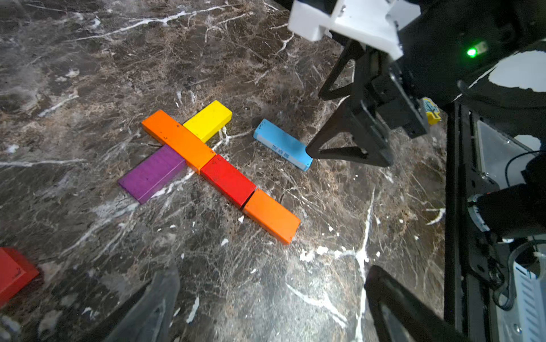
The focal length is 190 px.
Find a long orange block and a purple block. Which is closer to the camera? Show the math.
Long orange block: at (162, 126), depth ≈ 22.7 cm
Purple block: at (148, 177), depth ≈ 19.7 cm
Comparison: 19.7 < 22.7
Closer to the camera: purple block
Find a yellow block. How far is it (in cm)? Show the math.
Pixel: (211, 119)
Opposite edges: (193, 134), (224, 106)
Size in pixels = √((224 − 193)² + (134 − 106)²) = 42 px
Actual size ≈ 5.8 cm
Depth = focal length × actual size / size in pixels = 190 × 5.8 / 42 = 26.2 cm
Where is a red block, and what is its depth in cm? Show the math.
Pixel: (219, 171)
Opposite edges: (208, 162), (248, 198)
Size in pixels = √((248 − 208)² + (198 − 162)²) = 54 px
Actual size ≈ 6.0 cm
Depth = focal length × actual size / size in pixels = 190 × 6.0 / 54 = 21.1 cm
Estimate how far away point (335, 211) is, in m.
0.25
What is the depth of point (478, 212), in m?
0.29
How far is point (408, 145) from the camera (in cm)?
35.4
